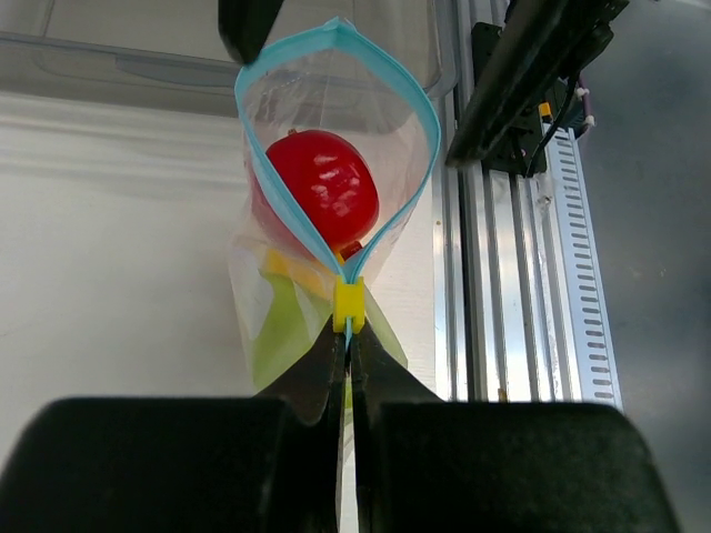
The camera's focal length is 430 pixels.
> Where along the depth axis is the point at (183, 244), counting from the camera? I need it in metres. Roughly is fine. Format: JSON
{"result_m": 0.34}
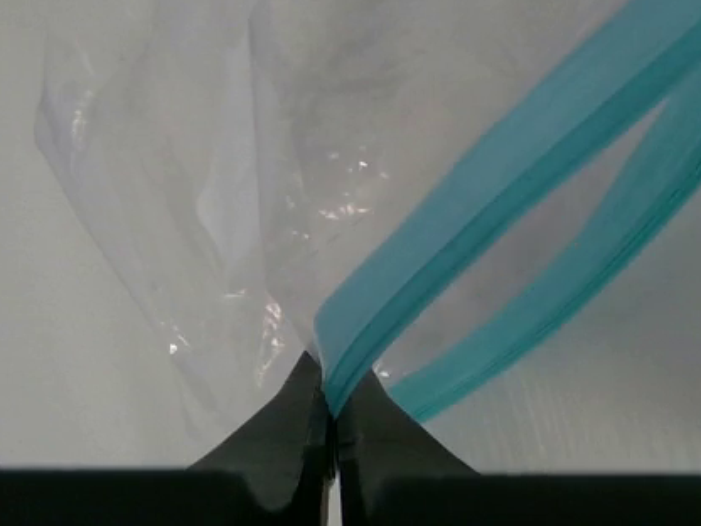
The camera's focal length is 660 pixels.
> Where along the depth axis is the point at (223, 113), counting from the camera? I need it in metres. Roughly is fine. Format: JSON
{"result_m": 0.23}
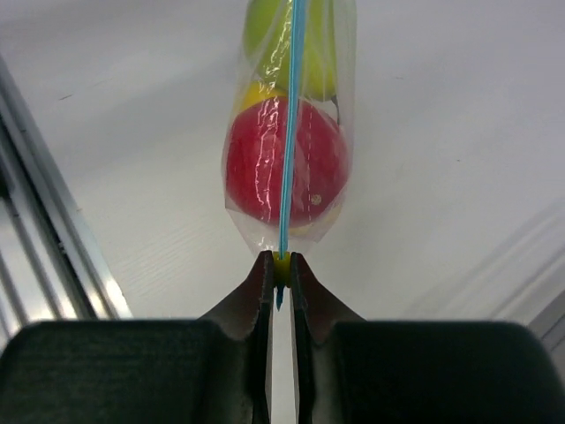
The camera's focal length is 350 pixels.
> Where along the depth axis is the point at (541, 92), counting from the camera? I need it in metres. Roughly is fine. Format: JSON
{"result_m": 0.42}
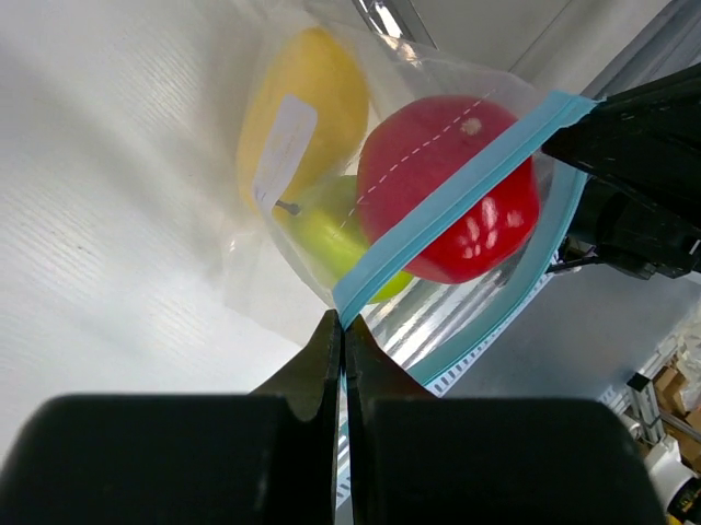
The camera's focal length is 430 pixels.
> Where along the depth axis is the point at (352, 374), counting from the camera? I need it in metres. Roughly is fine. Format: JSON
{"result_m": 0.09}
